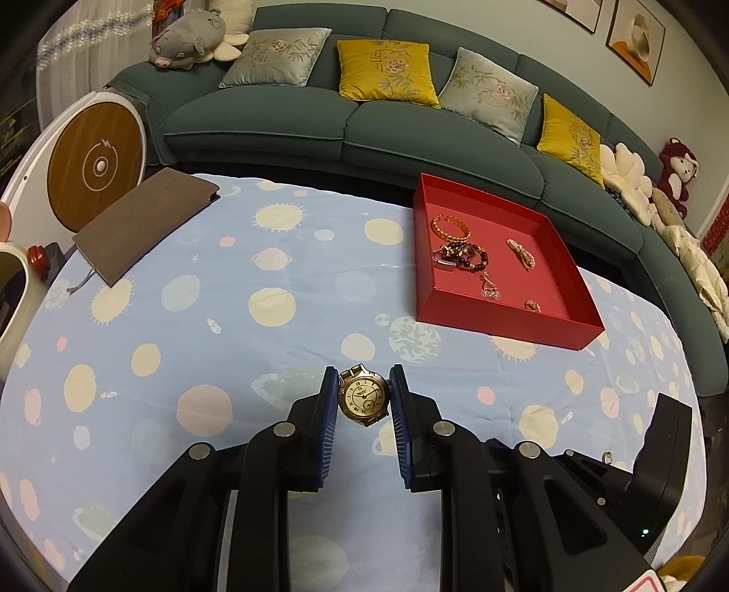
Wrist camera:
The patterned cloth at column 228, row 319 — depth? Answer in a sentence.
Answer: In this image, the depth of the patterned cloth at column 228, row 319 is roughly 23.6 centimeters.
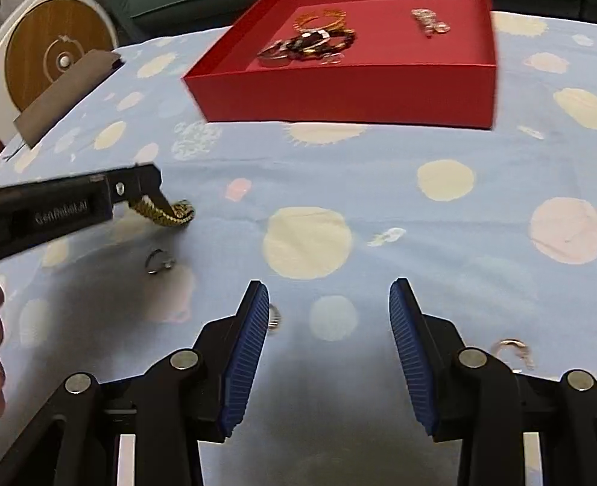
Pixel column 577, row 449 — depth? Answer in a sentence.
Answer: In this image, the depth of pixel column 577, row 449 is roughly 4.7 centimeters.
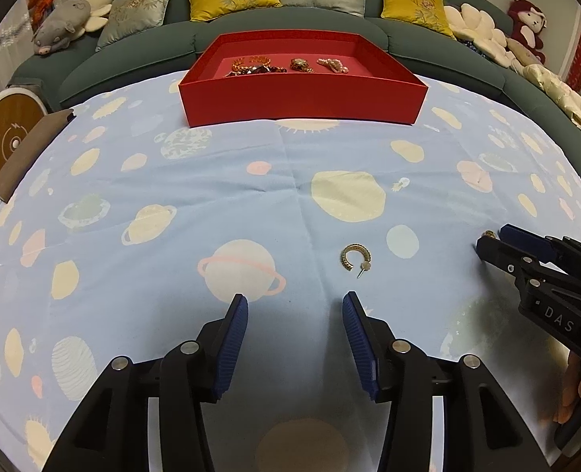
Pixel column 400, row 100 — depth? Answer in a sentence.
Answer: In this image, the depth of pixel column 400, row 100 is roughly 20.2 centimeters.
